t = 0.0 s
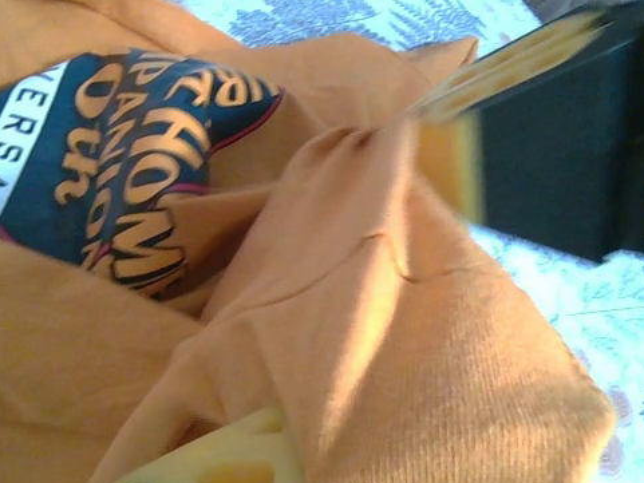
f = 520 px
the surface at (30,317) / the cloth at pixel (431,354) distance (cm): 13
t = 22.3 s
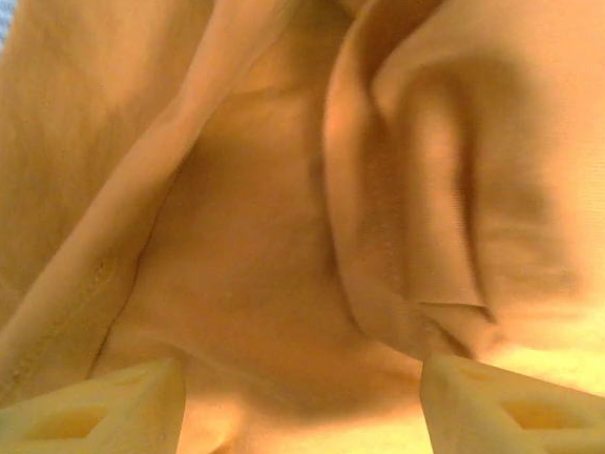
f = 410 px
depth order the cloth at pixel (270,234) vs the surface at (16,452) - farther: cloth at pixel (270,234)
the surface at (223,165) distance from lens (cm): 13
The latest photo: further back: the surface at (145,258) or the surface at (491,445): surface at (145,258)
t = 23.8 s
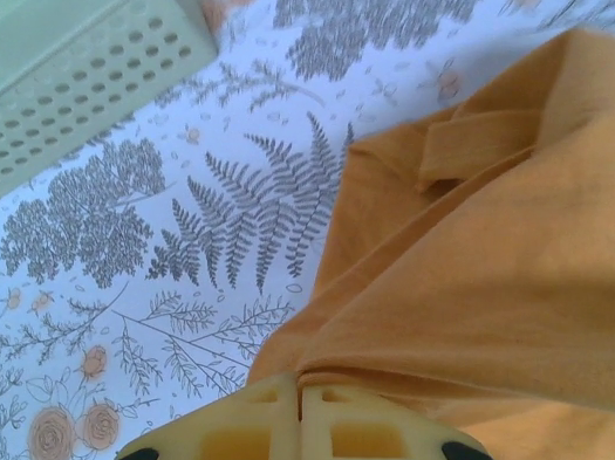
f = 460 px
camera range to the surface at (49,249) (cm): 33
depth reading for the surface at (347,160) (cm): 26
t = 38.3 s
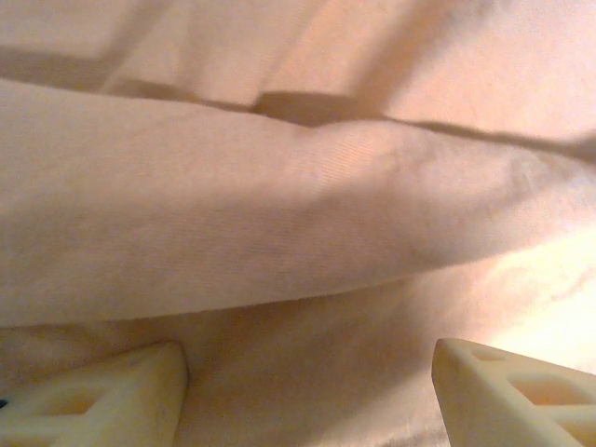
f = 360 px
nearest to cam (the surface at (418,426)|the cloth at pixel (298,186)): cloth at pixel (298,186)
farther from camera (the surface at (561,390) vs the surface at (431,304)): surface at (431,304)
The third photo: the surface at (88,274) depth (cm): 31
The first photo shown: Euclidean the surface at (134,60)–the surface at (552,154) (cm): 17
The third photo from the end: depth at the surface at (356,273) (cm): 12
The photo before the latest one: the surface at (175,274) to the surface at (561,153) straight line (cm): 22
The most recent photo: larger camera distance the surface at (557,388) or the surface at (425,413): surface at (425,413)
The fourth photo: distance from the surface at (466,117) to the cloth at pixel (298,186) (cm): 5
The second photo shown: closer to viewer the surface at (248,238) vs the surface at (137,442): surface at (137,442)
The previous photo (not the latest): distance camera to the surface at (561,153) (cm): 14
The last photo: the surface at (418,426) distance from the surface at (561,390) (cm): 5
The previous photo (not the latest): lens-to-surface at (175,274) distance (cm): 28
